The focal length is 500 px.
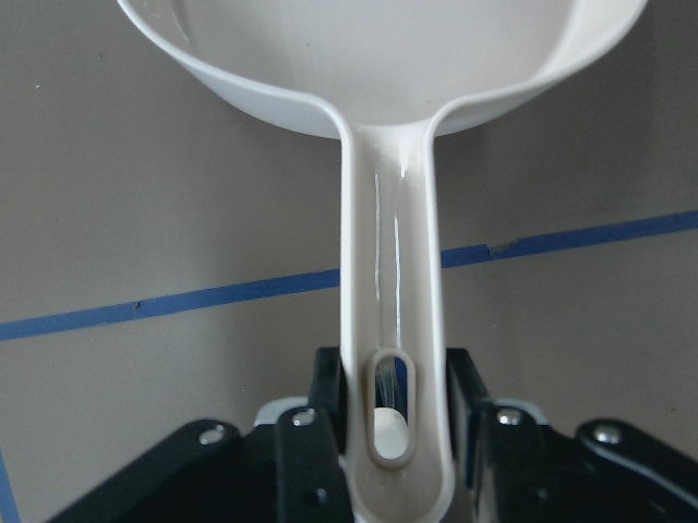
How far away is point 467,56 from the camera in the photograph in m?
0.249

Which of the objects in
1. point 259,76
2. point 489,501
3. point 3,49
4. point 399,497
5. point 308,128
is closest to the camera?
point 489,501

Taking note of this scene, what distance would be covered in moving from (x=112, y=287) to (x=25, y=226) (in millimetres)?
56

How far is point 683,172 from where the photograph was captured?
0.897ft

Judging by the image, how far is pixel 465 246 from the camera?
0.895 ft

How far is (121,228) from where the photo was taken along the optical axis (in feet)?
0.880

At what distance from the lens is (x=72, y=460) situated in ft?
0.904

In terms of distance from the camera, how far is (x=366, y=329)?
15.7cm

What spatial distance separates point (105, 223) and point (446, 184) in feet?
0.601

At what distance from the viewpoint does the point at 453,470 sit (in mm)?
136

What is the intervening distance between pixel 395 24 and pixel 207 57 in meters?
0.093

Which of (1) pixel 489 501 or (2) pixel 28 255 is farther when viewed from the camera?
(2) pixel 28 255

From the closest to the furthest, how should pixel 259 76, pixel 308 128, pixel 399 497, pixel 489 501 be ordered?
1. pixel 489 501
2. pixel 399 497
3. pixel 308 128
4. pixel 259 76

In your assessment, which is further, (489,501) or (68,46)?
(68,46)

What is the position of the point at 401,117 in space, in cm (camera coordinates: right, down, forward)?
(2.4, -7.0, 24.8)

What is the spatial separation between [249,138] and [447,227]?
11.6 cm

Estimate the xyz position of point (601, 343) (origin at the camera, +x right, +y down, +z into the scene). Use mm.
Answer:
(136, 46, 277)

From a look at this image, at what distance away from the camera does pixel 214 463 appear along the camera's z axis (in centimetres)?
9.8

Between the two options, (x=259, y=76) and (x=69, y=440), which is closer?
(x=259, y=76)

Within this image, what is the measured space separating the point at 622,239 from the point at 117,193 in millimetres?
273

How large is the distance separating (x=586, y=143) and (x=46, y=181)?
28.8 cm

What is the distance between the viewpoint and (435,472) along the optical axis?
0.456ft

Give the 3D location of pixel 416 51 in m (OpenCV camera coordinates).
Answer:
(0.031, -0.104, 0.252)
